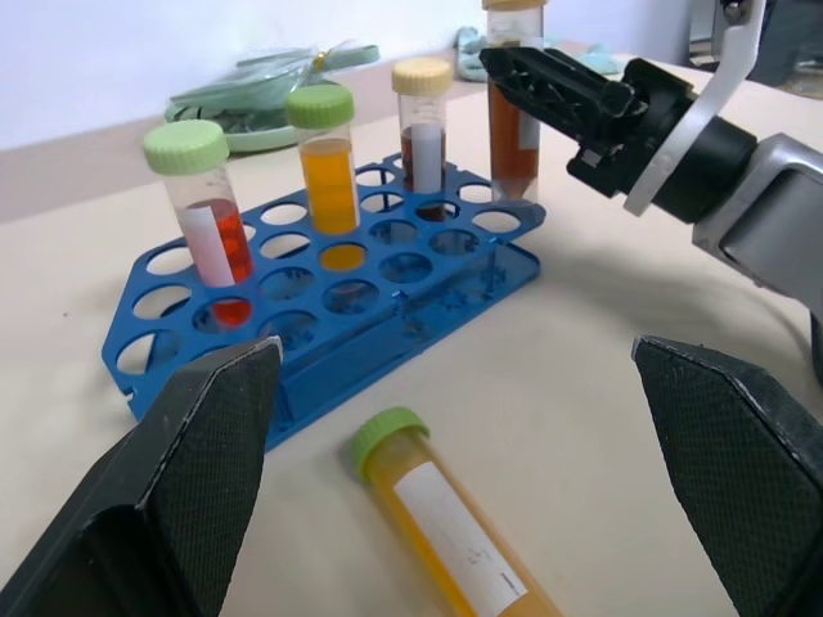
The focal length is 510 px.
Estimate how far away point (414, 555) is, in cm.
18.9
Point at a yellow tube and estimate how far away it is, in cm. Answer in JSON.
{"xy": [479, 572], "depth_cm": 16.2}
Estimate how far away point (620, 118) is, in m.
0.225
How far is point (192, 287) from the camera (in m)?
0.256
